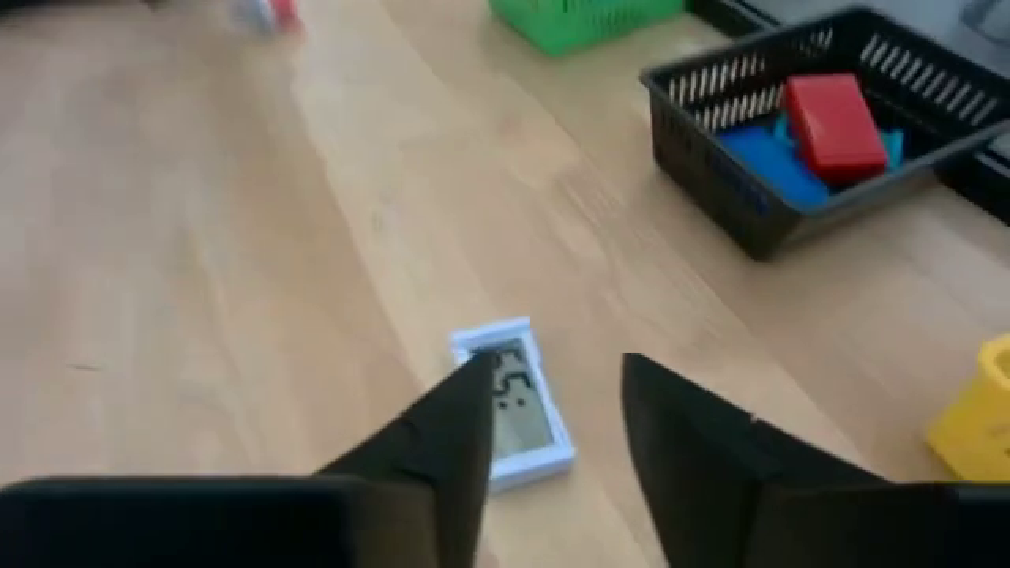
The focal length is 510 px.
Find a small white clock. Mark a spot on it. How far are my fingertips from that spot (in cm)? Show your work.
Where the fingertips would meet: pixel (556, 373), depth ~ 10.9 cm
Small white clock: pixel (534, 450), depth ~ 18.6 cm
Ahead = object depth - fingertip depth = 18.6 - 10.9 = 7.7 cm
Right of the fingertips ~ -0.1 cm
Down from the fingertips ~ 4.1 cm
Straight-line distance = sqrt(ahead**2 + right**2 + down**2) = sqrt(7.7**2 + (-0.1)**2 + 4.1**2) = 8.7 cm
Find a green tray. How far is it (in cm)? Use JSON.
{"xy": [562, 24], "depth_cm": 34.9}
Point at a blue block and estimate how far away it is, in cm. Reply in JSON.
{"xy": [763, 152], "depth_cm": 27.2}
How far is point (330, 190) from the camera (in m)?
0.291
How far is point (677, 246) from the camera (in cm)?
26.0
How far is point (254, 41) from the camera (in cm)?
38.7
